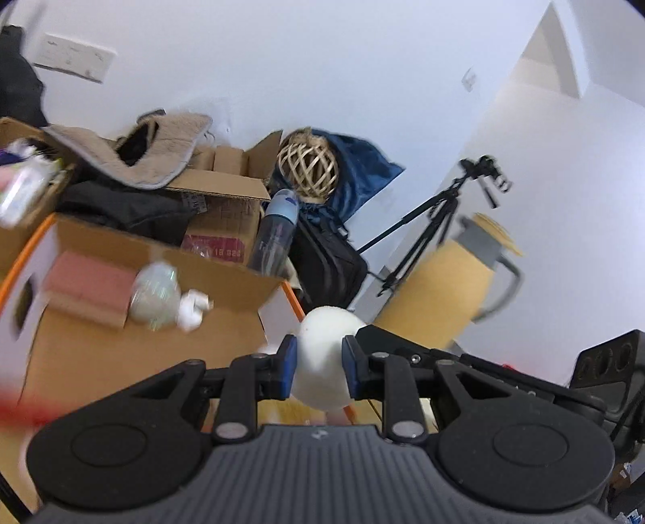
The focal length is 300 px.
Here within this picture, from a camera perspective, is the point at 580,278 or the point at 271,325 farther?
the point at 580,278

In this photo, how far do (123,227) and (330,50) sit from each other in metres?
0.791

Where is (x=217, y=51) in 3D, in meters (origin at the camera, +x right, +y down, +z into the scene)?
(-0.279, -0.581, 0.614)

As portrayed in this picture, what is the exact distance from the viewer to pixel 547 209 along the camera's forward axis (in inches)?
64.33

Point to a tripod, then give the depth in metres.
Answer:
[435,218], 0.994 metres

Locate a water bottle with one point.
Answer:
(276,230)

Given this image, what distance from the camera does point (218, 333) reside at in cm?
35.5

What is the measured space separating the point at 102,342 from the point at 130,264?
10.3cm

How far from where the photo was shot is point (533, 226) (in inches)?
66.70

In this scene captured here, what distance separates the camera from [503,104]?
1.919 m

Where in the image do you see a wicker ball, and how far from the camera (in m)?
[308, 167], 0.793 m

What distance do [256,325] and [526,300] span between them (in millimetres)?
1931

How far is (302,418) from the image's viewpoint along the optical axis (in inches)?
9.63

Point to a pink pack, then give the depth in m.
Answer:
(85, 282), 0.243 m

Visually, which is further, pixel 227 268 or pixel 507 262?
pixel 507 262

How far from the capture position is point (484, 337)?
1830mm

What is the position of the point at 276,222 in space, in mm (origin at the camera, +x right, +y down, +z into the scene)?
(-88, -92, 579)

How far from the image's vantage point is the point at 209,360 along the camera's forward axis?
0.310 m

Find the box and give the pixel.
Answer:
(121,355)

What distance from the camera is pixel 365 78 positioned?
2.767ft

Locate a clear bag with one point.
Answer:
(155, 294)

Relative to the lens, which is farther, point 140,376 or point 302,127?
point 302,127

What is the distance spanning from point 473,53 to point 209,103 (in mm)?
1091
